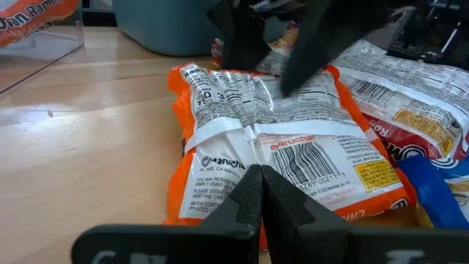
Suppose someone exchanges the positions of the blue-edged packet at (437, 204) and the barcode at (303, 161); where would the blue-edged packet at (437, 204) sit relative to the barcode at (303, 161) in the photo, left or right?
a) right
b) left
b) left
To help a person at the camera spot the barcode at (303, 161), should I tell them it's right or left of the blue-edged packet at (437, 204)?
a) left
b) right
a) left
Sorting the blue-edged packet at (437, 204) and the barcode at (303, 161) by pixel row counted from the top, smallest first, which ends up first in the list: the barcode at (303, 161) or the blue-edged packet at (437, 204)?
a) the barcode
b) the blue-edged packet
a) the barcode
